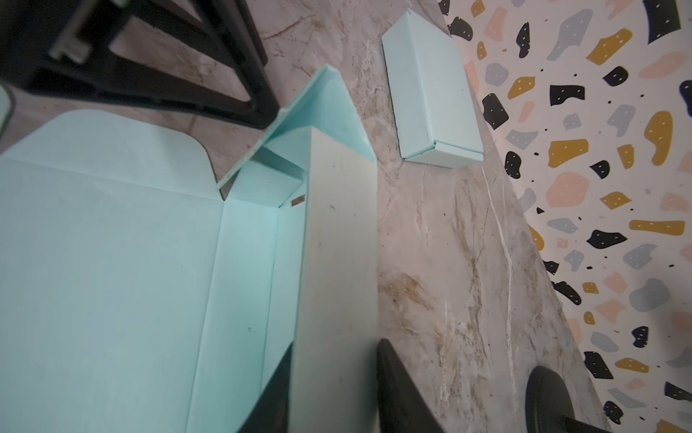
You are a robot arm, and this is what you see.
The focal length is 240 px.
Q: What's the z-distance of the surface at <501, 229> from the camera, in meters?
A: The camera is 0.375 m from the surface at <501, 229>.
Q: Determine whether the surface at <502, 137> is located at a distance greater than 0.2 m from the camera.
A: Yep.
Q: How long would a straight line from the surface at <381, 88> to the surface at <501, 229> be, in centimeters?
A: I'd say 27.2 cm.
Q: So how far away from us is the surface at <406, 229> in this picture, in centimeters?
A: Depth: 26.0 cm.
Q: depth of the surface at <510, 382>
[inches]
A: Approximately 12.1 in.
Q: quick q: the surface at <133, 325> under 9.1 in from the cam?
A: Yep.
